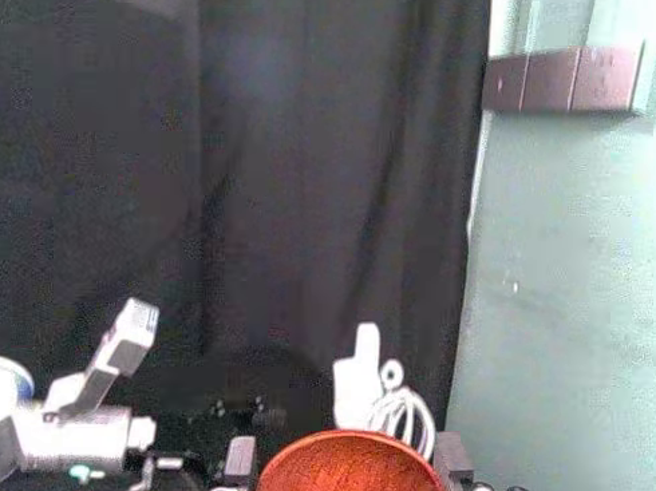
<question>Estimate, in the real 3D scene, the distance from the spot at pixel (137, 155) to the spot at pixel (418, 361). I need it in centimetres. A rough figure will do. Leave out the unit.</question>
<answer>63</answer>
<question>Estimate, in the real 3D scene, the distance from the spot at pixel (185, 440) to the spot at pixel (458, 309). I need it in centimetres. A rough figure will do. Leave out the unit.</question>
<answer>65</answer>
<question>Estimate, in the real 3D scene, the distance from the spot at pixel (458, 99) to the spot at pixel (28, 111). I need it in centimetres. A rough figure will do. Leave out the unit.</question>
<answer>68</answer>
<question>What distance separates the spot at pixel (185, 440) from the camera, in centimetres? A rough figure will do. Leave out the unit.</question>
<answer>46</answer>
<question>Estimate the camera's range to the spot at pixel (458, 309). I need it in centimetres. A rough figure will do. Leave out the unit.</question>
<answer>99</answer>
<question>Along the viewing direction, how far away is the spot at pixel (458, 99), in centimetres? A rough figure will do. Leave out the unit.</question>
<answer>93</answer>
